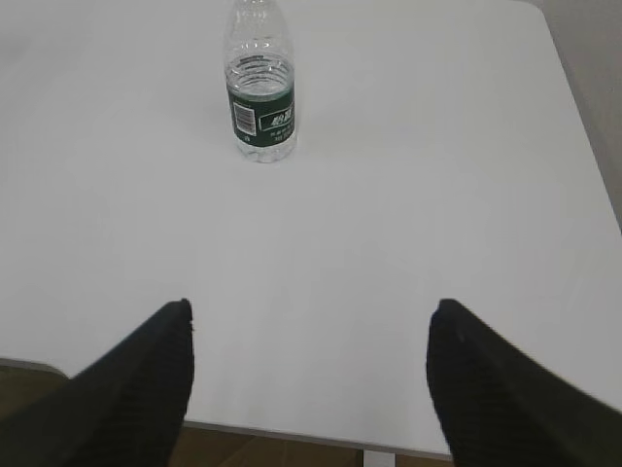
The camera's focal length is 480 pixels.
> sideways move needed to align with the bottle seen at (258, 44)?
Left: 0.033 m.
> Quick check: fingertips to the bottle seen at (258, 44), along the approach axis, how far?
Roughly 0.291 m.
